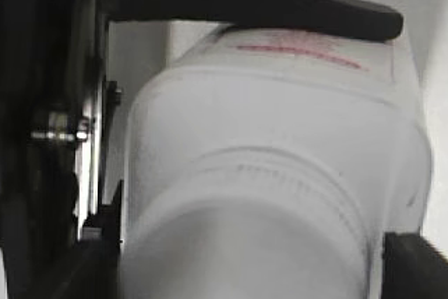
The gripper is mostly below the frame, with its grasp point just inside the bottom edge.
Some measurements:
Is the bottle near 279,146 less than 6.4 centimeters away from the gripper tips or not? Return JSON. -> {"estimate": true}
